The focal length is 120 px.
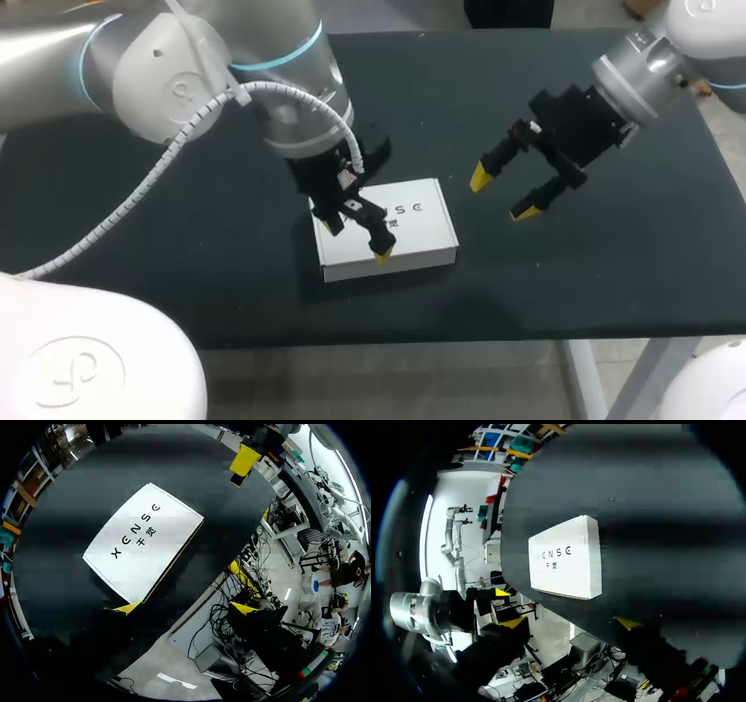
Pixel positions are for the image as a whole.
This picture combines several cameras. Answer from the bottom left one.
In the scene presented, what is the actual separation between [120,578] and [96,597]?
94 millimetres

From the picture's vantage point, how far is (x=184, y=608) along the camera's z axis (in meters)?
0.23

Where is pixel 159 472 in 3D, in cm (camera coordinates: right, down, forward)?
(-7.2, -23.6, 26.1)

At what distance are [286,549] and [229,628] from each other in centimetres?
134.8

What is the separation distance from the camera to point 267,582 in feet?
3.75

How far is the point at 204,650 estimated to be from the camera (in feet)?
2.72

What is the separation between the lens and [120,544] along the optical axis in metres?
0.18

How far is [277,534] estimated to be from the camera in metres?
1.20

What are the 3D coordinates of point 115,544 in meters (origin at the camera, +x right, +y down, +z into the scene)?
(-0.120, -0.026, 0.180)

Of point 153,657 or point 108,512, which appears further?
point 153,657

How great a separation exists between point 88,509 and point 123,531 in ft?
0.52

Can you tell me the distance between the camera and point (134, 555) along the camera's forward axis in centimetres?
18.5

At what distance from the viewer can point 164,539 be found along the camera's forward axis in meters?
0.20

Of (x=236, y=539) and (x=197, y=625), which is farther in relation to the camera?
(x=197, y=625)

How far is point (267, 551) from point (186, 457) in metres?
1.40

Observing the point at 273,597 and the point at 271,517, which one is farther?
the point at 271,517

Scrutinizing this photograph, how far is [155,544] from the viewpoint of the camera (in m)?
0.20
